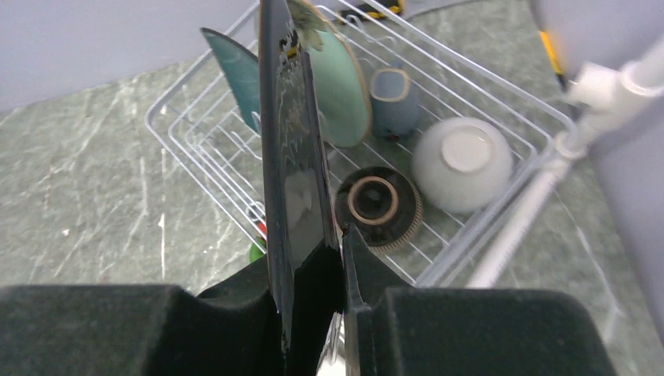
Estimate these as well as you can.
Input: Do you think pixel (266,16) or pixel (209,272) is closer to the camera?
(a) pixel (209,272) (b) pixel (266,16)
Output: b
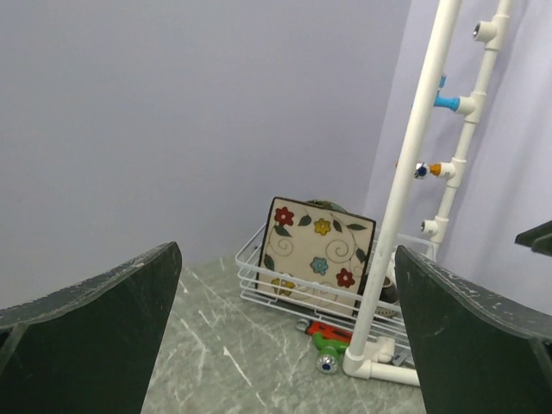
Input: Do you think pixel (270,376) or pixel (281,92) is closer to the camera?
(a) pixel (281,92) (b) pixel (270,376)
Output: b
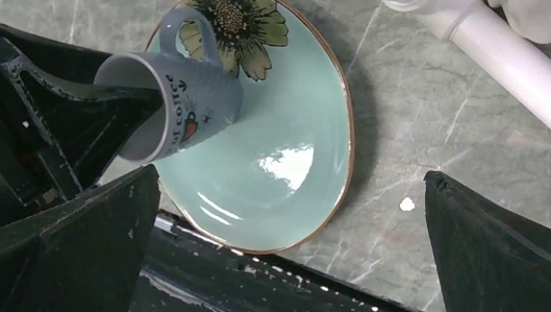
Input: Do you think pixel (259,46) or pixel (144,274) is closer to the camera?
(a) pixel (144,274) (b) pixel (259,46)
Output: b
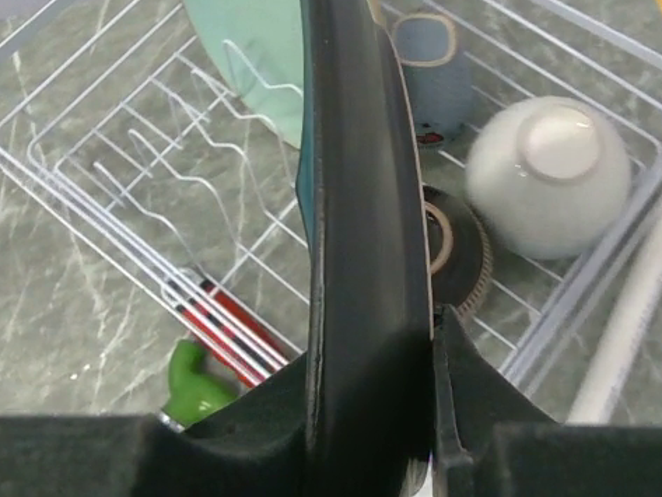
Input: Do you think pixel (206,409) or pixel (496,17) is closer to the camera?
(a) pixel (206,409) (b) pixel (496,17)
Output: a
